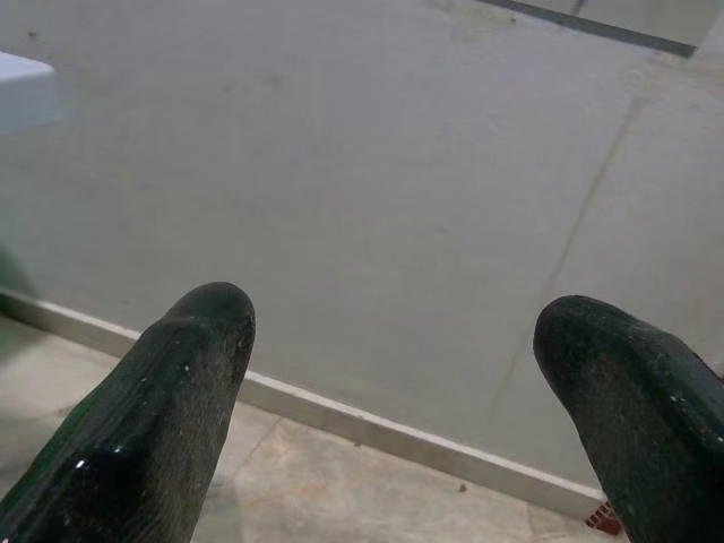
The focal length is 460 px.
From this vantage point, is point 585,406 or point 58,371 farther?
point 58,371

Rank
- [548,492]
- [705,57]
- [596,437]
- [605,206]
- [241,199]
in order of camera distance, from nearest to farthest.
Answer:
[596,437] → [705,57] → [605,206] → [241,199] → [548,492]

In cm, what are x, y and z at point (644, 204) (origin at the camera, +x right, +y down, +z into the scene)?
(35.9, -8.5, 59.8)

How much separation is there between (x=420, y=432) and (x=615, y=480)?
34.44 inches

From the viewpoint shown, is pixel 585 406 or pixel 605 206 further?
pixel 605 206

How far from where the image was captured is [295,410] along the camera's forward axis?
3.086 feet

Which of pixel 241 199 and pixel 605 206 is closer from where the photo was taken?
pixel 605 206

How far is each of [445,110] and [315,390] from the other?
588 millimetres

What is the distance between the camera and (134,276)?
0.864 m

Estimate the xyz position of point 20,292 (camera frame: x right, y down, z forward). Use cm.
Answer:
(-72.6, 4.8, 95.6)

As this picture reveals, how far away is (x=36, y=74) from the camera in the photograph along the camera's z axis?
35.5 cm

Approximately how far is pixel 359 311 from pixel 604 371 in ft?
2.359

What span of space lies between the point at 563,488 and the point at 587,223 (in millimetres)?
542

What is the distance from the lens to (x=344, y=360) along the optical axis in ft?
2.809

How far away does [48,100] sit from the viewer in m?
0.368

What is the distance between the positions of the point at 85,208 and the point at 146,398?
90.3 cm

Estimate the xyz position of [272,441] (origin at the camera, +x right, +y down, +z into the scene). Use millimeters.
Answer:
(-190, 340, 908)

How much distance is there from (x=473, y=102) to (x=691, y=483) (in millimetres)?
583

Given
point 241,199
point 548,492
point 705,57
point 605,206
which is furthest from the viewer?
point 548,492

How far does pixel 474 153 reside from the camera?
24.22 inches

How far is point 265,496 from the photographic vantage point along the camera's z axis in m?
0.827

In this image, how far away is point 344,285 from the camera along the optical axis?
2.547ft

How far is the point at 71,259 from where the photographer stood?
0.874m
